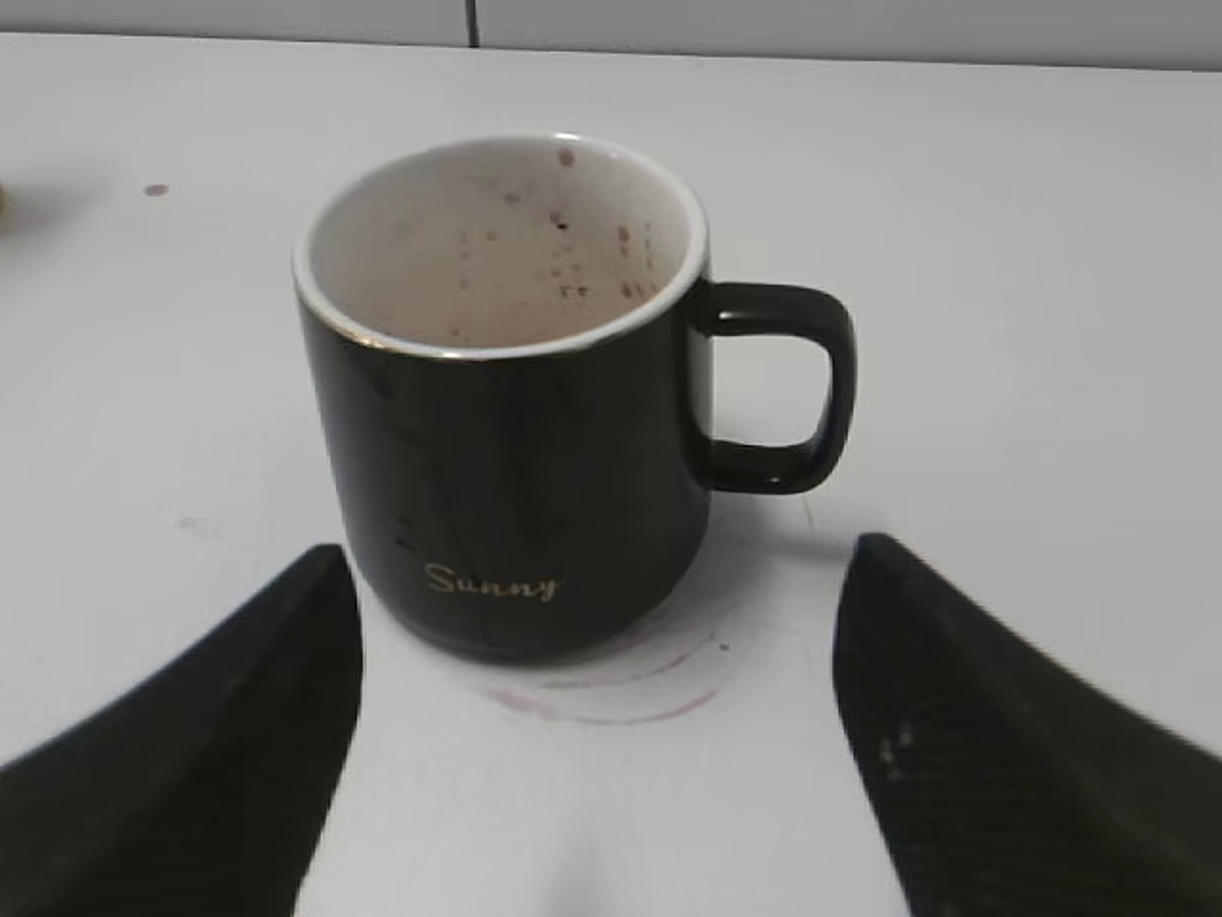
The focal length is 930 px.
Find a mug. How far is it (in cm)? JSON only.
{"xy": [506, 419], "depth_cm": 16.2}
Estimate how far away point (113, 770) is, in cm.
7.2
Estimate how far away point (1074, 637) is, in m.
0.218
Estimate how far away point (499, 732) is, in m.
0.200
